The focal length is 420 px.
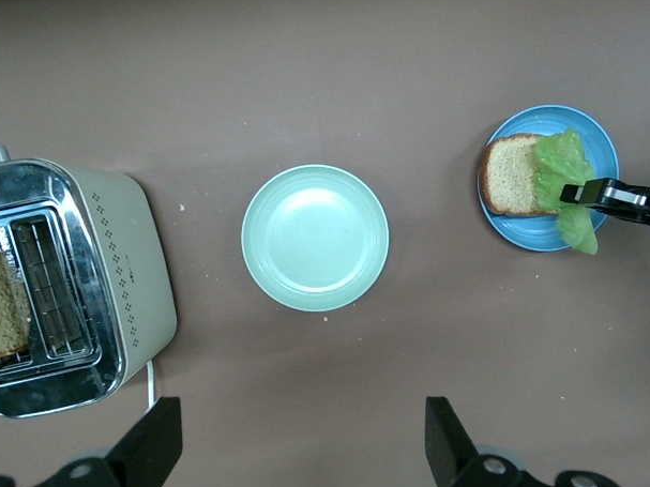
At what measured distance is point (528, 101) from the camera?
571mm

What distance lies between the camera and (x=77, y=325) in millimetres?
420

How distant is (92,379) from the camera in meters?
0.411

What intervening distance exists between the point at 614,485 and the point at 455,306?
1.696 ft

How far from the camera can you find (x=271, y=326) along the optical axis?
0.592 metres

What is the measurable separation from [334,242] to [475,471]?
48.0cm

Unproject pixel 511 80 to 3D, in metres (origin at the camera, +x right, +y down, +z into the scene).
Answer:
(0.258, -0.225, 0.568)

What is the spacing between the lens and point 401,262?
0.588 meters

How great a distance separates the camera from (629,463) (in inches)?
24.40

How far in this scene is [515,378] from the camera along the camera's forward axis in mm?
605

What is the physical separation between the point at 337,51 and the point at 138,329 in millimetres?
430

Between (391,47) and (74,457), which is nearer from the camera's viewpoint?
(391,47)

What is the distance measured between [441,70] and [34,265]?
54.0 centimetres

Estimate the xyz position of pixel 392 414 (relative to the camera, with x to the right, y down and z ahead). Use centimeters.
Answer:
(10.0, 25.3, 60.6)

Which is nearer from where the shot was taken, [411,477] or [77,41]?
[77,41]

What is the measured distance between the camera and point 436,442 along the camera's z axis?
13.2 cm

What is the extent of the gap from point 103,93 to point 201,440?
506 millimetres

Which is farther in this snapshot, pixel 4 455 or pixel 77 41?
pixel 4 455

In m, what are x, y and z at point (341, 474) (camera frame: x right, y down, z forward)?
(0.024, 0.346, 0.613)

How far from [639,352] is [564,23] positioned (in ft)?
1.604

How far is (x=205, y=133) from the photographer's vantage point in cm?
56.7
